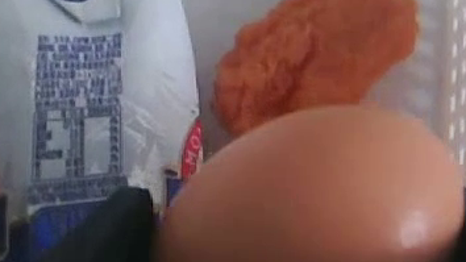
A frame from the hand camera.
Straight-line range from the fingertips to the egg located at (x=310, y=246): 3 cm.
